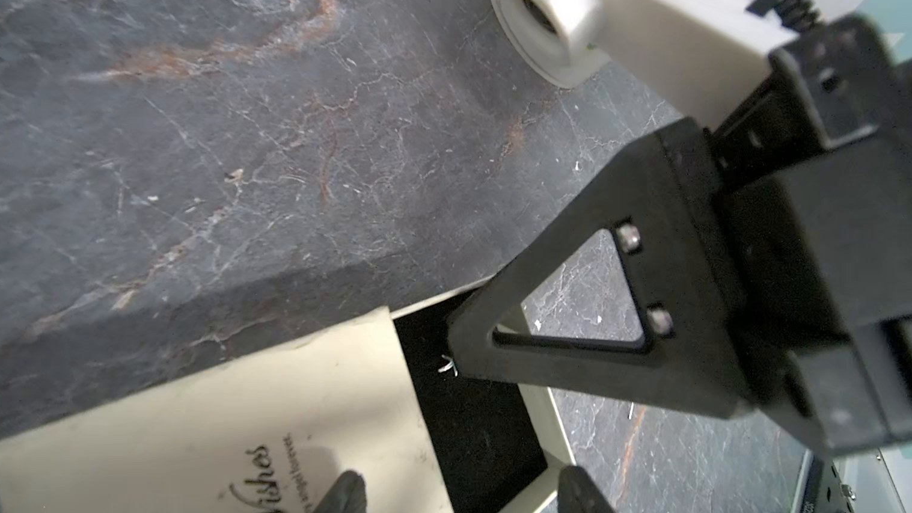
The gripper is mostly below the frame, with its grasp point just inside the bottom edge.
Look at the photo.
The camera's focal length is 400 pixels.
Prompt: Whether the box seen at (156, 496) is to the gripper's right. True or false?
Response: False.

